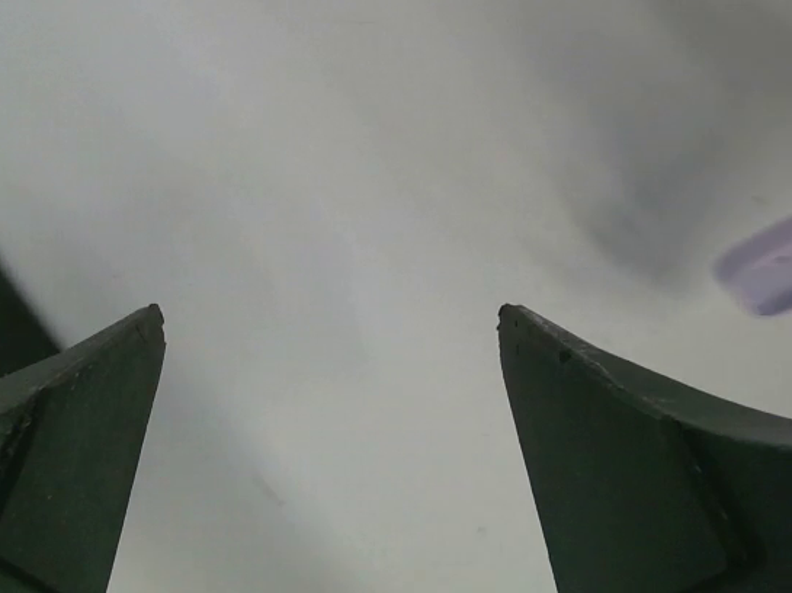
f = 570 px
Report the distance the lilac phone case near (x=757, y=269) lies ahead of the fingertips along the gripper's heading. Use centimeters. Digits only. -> 7.0
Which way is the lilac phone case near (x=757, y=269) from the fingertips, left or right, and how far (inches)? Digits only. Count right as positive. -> +7.5
